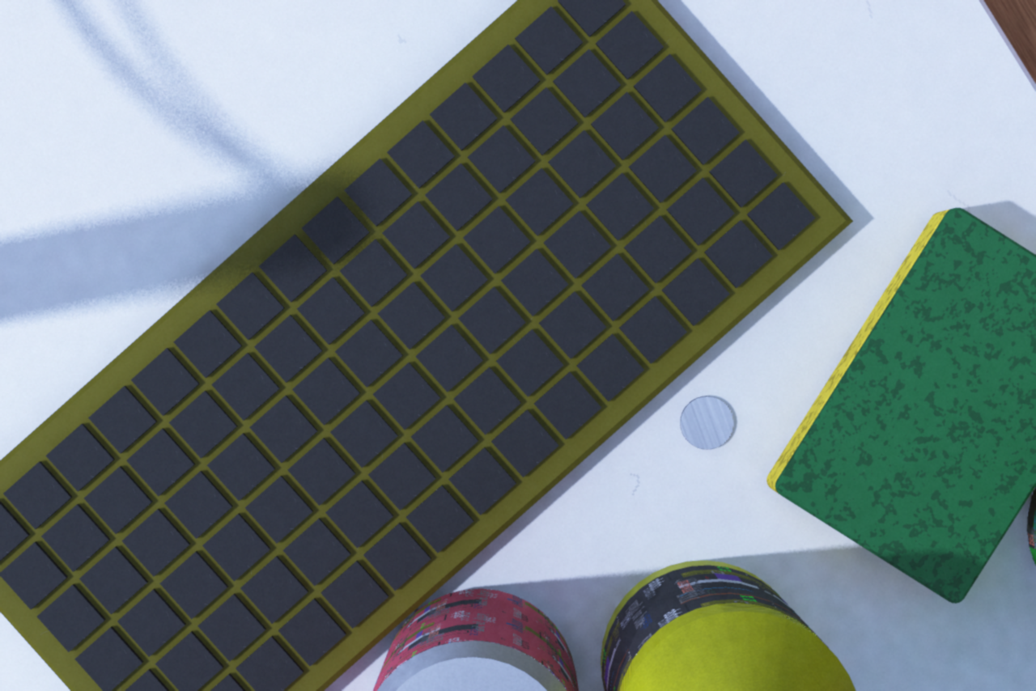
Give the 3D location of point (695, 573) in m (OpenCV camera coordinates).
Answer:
(0.058, 0.074, 0.672)

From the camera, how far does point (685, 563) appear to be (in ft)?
2.302

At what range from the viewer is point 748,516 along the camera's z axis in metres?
0.706

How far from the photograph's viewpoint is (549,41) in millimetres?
687

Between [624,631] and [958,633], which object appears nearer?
[624,631]

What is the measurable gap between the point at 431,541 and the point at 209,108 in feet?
0.543

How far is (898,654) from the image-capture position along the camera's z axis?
707mm

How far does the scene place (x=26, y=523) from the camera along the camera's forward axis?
0.692 metres

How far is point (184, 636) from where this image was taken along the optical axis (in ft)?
2.273

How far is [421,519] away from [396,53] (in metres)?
0.158

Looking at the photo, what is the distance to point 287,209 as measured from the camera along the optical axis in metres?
0.692

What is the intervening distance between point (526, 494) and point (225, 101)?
0.168 metres

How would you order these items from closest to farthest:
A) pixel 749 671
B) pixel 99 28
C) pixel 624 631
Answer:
pixel 749 671 → pixel 624 631 → pixel 99 28

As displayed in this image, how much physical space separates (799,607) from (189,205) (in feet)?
0.817

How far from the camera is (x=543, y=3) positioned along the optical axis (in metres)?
0.690

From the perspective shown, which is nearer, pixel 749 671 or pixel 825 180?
pixel 749 671

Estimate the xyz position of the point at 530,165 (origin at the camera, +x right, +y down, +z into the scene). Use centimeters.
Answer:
(0.4, -6.0, 68.8)
